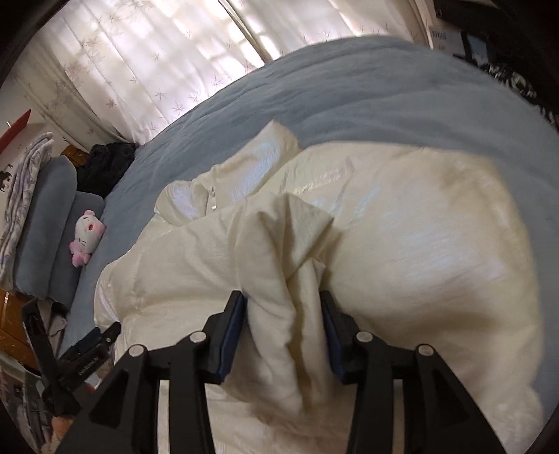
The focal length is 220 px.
Is it the spot at (398, 250) or the spot at (152, 363) that's closer to the camera? Return JSON.
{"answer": "spot at (152, 363)"}
Find the jacket. Give the pixel, then the depth in cm. Return JSON.
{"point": [401, 251], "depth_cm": 10.6}
Which is nearest the camera out of the spot at (176, 297) and the spot at (433, 235)? Return JSON.
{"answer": "spot at (433, 235)"}
